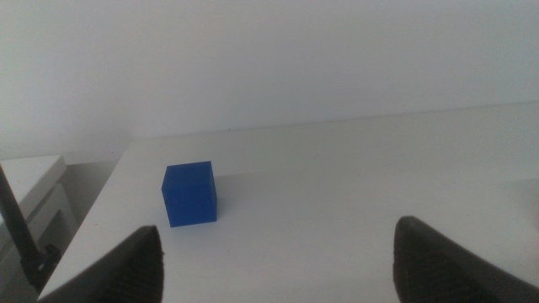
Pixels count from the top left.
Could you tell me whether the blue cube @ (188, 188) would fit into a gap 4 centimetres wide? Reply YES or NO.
NO

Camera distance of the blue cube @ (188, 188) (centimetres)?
The distance between the lens and the blue cube @ (188, 188) is 39.9 centimetres.

